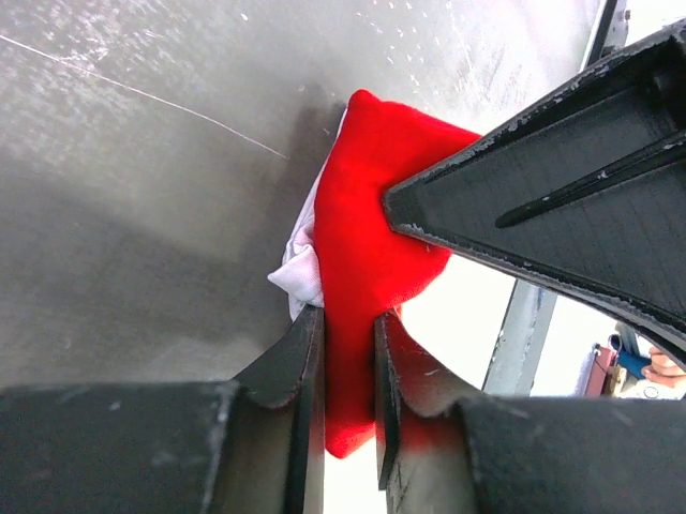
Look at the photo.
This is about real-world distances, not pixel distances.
<question>So how far is point (387, 297) from point (510, 148)? Roughly is fine.</question>
<answer>Around 54 millimetres</answer>
<question>is point (510, 148) further away than 90 millimetres from cam</question>
<answer>Yes</answer>
<question>Please report the distance between the lens and point (153, 250). Roughly is fine.</question>
<answer>Around 118 millimetres</answer>
<question>Can you tell me which is farther away, point (270, 84) or point (161, 172)?</question>
<answer>Point (270, 84)</answer>
<question>Not the pixel distance, the real one: how far is point (270, 84) from point (433, 171)? Roughly is fine.</question>
<answer>Around 62 millimetres</answer>
<question>Along the viewing direction, how far away is point (188, 333)? Roughly is fine.</question>
<answer>Around 130 millimetres</answer>
<question>Find the distance between point (188, 333) and point (153, 250). Roughly is fine.</question>
<answer>Around 29 millimetres</answer>
<question>Quick one: depth of point (433, 171)? Roughly is fine.</question>
<answer>Around 121 millimetres</answer>
